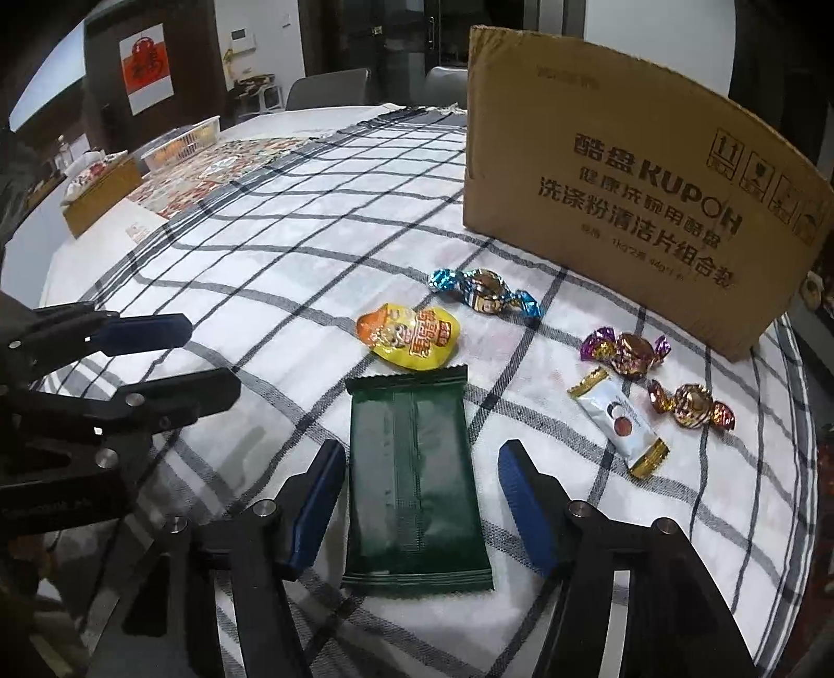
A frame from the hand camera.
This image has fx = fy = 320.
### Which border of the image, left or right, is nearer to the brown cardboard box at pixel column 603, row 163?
right

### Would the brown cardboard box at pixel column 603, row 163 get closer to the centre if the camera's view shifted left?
no

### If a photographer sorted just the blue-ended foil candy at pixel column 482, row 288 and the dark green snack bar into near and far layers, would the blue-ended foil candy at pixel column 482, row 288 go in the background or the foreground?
the background

